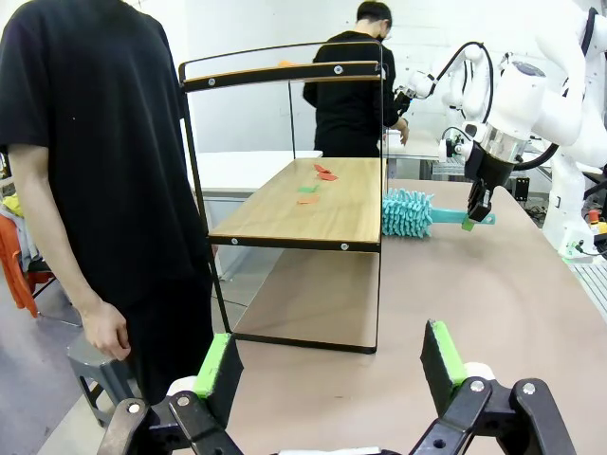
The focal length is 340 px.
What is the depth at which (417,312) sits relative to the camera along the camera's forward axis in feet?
1.599

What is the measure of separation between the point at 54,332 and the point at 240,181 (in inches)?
63.91

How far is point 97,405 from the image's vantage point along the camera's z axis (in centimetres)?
119.4

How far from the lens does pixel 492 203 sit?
2.874 ft

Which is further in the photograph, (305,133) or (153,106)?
(305,133)

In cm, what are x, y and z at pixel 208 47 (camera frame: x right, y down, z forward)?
(-65.7, -125.7, 188.2)

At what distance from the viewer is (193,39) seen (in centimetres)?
172.0

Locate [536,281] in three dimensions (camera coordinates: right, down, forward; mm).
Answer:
(410, 68, 526)

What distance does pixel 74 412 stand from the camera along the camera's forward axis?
117.1 centimetres

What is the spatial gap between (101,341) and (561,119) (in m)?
0.877

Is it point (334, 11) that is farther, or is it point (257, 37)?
point (334, 11)

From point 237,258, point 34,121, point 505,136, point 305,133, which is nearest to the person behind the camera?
point 34,121

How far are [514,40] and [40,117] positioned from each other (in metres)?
3.860

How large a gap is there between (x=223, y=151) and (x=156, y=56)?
1725mm

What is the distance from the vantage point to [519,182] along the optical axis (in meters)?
1.837

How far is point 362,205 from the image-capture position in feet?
1.463

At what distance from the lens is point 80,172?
44.6 centimetres

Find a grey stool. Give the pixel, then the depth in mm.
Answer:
[95,365], 944 mm
